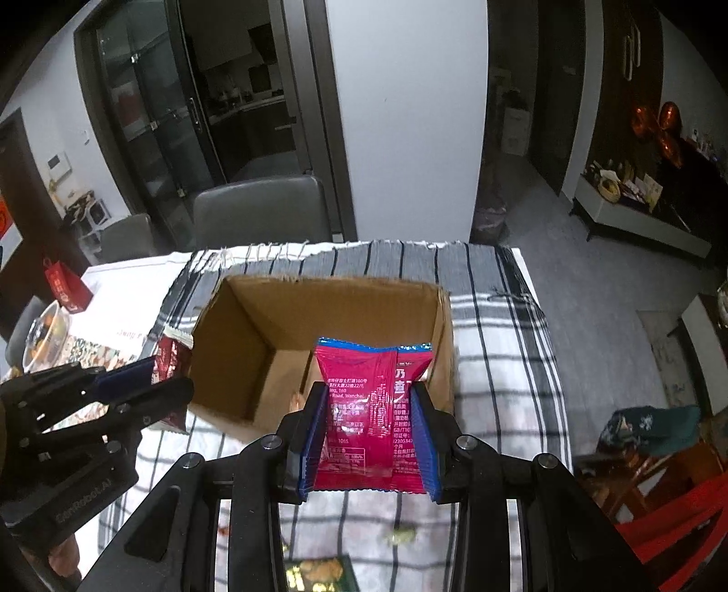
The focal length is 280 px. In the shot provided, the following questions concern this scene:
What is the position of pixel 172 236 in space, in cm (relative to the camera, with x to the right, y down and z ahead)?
(-142.6, -56.4, 162.5)

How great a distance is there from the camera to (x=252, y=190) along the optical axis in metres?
0.547

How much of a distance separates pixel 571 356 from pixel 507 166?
7.199ft

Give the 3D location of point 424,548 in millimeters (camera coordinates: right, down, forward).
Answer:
(60, 251, 218)

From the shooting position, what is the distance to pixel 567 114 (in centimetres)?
149.6

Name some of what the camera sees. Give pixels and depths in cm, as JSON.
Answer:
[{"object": "pink packet", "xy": [371, 410], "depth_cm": 11.0}]

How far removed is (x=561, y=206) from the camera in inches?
73.42

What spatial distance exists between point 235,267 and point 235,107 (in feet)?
10.651

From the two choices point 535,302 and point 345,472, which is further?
point 535,302

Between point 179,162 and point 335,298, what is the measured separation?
166.0 centimetres

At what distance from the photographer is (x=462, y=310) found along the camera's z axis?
408 millimetres

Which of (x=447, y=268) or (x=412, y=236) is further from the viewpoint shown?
(x=412, y=236)

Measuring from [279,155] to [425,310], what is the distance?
3.249m

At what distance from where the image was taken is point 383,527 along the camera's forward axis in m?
0.238

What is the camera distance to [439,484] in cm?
6.5

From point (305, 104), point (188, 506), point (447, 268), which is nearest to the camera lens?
point (188, 506)

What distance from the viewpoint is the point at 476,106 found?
82.8cm

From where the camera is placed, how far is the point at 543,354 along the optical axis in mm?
343
